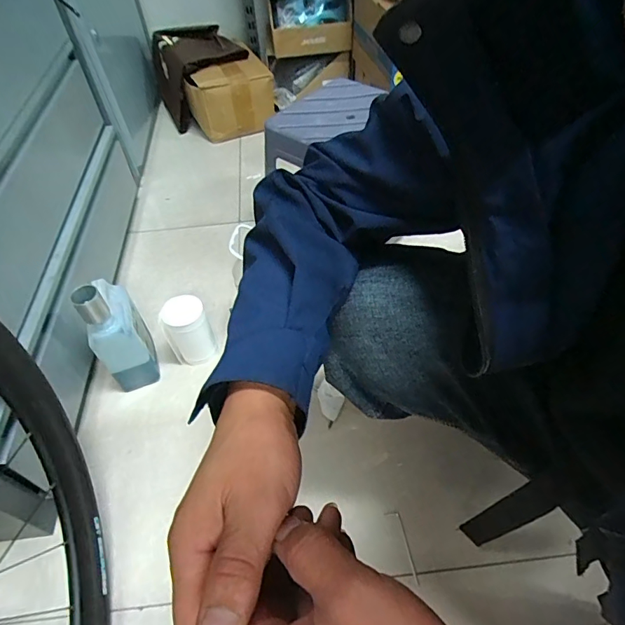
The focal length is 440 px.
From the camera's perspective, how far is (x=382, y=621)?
175mm

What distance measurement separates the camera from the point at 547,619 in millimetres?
563

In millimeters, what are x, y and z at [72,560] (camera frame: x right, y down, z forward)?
(-291, 301, 539)

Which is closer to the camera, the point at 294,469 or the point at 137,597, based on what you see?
the point at 294,469

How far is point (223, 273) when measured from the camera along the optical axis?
3.173 ft

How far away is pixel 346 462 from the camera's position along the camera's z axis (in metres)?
0.694

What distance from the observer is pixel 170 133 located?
1.261 meters

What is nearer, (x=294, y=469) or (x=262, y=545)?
(x=262, y=545)

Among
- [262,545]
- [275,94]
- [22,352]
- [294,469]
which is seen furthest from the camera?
[275,94]

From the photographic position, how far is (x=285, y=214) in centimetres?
35.3

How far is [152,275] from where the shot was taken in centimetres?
95.7

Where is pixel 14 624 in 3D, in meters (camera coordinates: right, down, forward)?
(-0.375, 0.392, 0.558)

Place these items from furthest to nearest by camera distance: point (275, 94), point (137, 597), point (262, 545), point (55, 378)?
point (275, 94), point (55, 378), point (137, 597), point (262, 545)

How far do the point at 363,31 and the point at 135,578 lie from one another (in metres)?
1.193

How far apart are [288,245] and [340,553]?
0.209 meters

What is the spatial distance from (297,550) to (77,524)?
0.481 meters

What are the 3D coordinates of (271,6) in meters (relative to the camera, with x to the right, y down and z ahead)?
(-0.101, -0.752, 1.092)

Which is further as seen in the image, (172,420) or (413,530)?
(172,420)

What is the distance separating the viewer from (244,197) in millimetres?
1107

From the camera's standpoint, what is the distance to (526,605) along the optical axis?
57.4cm

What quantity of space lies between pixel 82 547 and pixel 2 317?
80.3 centimetres

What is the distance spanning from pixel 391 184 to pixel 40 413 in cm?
49.4

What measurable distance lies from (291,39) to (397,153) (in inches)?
40.36
